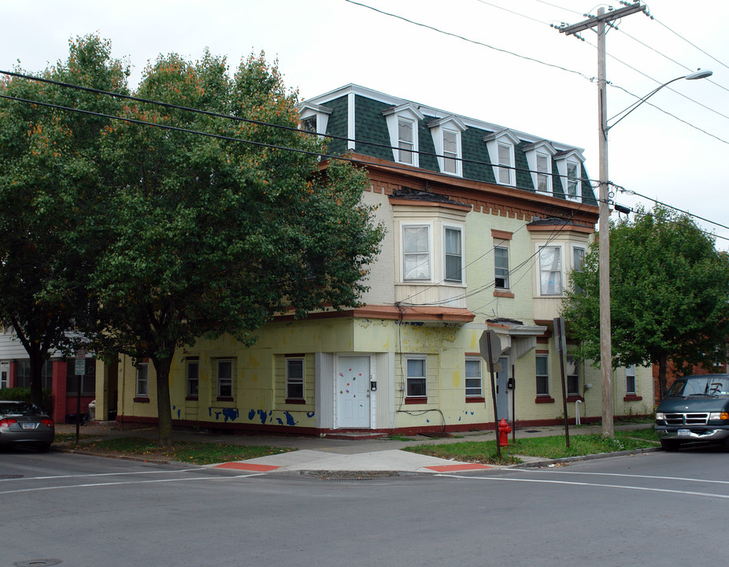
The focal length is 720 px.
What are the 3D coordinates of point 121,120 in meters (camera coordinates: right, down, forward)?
(-5.09, -3.41, 15.02)

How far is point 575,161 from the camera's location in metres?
28.5

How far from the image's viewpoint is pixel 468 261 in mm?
23344

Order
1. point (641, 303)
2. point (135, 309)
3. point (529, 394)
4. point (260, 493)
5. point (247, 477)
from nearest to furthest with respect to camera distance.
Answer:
point (260, 493), point (247, 477), point (135, 309), point (641, 303), point (529, 394)

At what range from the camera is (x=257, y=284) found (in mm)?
17391

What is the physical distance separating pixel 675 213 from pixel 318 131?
37.6 ft

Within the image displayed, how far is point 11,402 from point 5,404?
0.33 m

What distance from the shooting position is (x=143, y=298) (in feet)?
56.4

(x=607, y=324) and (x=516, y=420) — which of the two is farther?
(x=516, y=420)

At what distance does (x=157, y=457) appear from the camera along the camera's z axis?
17859 millimetres

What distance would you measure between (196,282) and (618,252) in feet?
43.0

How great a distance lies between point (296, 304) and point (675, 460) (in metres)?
9.83

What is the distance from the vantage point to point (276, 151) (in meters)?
17.0

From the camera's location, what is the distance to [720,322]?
2122 cm

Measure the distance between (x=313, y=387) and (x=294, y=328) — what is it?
1955mm

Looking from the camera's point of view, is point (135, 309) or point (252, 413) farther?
point (252, 413)

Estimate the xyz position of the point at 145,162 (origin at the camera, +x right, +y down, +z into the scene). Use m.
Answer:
(-5.00, -2.76, 16.34)

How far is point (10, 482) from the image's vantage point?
43.1 ft

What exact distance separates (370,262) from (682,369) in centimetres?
1133

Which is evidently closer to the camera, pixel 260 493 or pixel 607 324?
pixel 260 493

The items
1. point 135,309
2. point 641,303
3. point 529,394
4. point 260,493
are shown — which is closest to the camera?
point 260,493

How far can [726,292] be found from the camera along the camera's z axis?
68.5 feet

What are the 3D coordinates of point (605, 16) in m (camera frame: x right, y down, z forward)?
(6.12, -6.78, 18.19)
